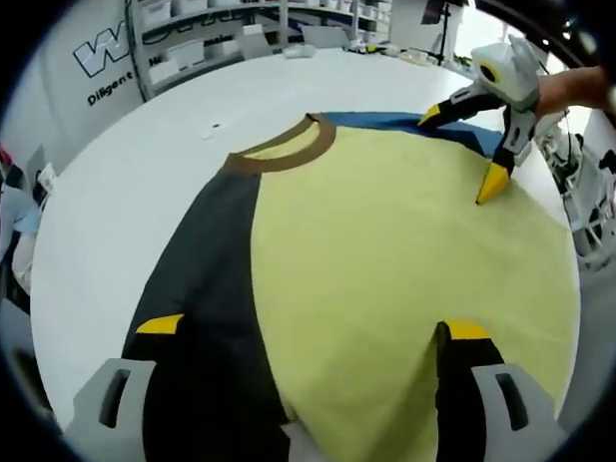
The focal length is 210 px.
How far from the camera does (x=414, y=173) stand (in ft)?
0.61

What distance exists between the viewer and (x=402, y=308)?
114 mm

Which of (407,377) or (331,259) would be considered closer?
(407,377)

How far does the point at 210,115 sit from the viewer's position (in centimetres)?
29.3

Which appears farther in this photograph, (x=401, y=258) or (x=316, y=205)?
(x=316, y=205)

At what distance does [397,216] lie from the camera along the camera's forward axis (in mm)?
153

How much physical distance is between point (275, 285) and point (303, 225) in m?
0.05

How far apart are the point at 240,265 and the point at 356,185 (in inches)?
4.46

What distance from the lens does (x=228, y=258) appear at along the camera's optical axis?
0.446 feet

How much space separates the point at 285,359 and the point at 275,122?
0.27 metres

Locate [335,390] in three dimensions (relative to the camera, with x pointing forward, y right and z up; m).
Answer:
(0.089, 0.014, -0.085)

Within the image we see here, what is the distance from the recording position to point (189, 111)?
12.74 inches

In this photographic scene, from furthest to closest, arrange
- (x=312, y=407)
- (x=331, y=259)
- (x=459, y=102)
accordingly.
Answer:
(x=459, y=102) → (x=331, y=259) → (x=312, y=407)

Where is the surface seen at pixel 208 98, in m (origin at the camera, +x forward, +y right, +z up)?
(0.362, -0.223, 0.290)

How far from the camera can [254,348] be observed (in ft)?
0.34

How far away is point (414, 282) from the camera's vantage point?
123mm

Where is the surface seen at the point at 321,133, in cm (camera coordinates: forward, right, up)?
(22.3, 1.5, 11.1)

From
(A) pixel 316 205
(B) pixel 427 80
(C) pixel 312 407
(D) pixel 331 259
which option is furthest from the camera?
(B) pixel 427 80

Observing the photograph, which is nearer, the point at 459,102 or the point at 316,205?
the point at 316,205

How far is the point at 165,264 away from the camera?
0.440ft

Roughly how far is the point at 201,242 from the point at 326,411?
138 mm

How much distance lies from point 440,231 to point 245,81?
54.3cm

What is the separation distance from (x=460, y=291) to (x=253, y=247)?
0.15 meters
